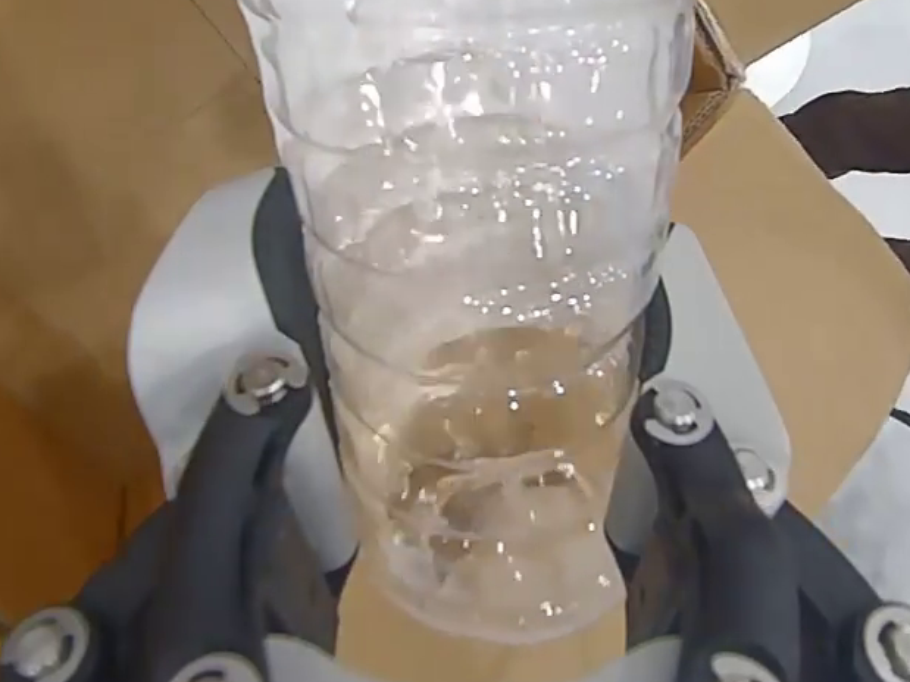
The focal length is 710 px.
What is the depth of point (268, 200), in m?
0.121
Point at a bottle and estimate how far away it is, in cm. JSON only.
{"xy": [463, 46], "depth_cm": 8.4}
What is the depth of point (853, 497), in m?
1.549
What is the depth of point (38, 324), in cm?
31.5
